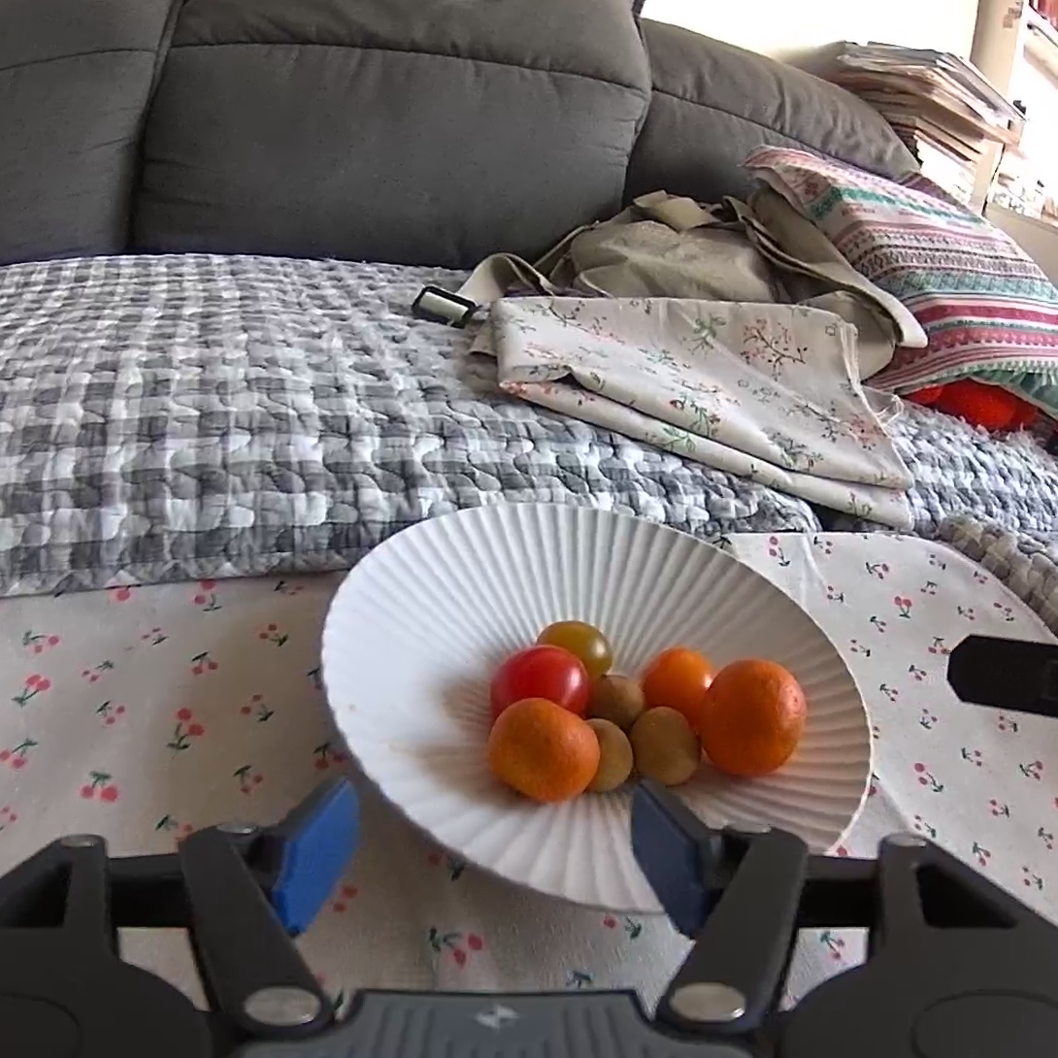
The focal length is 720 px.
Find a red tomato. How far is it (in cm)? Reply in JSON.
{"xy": [539, 678], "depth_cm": 26.4}
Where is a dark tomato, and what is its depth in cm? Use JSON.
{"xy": [575, 644], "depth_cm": 29.1}
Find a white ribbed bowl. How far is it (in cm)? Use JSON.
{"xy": [427, 593], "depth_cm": 30.1}
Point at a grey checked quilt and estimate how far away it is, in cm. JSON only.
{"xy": [116, 409], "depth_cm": 32.7}
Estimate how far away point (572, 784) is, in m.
0.230
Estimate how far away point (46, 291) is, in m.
0.515
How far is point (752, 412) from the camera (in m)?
0.492
